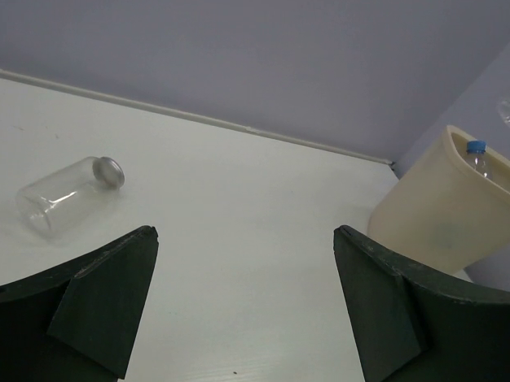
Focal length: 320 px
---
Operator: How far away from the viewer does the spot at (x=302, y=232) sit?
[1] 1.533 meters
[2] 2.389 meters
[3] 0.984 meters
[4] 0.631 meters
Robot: [4] 0.631 meters
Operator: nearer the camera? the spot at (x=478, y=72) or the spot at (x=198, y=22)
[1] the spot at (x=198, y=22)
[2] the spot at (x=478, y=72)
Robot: [1] the spot at (x=198, y=22)
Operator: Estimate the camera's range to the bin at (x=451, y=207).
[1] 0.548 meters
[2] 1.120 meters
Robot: [1] 0.548 meters
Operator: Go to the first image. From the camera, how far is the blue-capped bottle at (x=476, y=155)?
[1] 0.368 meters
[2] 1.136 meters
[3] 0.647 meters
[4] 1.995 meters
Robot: [3] 0.647 meters
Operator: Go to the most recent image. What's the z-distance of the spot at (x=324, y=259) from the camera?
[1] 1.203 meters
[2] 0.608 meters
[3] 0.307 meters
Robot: [2] 0.608 meters
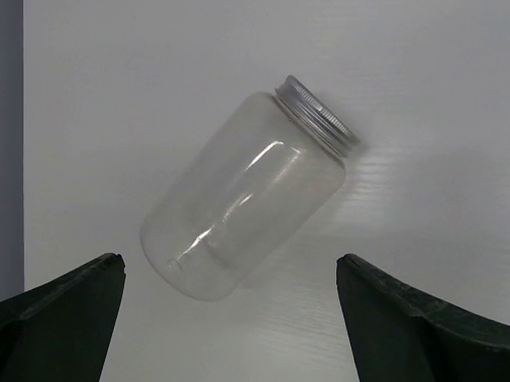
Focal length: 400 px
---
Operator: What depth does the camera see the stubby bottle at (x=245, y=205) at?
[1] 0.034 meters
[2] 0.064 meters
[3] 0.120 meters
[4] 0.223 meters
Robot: [4] 0.223 meters
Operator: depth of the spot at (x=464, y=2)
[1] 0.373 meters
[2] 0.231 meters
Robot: [2] 0.231 meters
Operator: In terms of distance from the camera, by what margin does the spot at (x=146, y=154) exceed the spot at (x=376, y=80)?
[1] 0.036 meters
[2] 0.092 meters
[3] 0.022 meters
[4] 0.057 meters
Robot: [4] 0.057 meters
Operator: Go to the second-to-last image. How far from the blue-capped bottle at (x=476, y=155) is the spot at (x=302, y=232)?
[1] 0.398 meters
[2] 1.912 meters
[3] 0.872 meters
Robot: [1] 0.398 meters
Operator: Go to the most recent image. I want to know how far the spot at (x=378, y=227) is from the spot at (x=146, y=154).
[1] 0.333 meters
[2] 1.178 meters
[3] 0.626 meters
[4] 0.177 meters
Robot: [4] 0.177 meters
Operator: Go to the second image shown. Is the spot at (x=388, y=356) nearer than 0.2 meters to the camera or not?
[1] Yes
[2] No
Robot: [1] Yes
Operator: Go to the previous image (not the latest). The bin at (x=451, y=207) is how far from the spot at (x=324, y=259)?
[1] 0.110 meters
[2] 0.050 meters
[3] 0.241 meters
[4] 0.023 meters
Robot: [3] 0.241 meters
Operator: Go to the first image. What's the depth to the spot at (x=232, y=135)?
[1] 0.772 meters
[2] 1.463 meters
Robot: [1] 0.772 meters
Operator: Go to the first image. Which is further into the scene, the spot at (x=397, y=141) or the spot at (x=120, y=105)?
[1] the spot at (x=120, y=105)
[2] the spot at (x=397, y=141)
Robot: [2] the spot at (x=397, y=141)
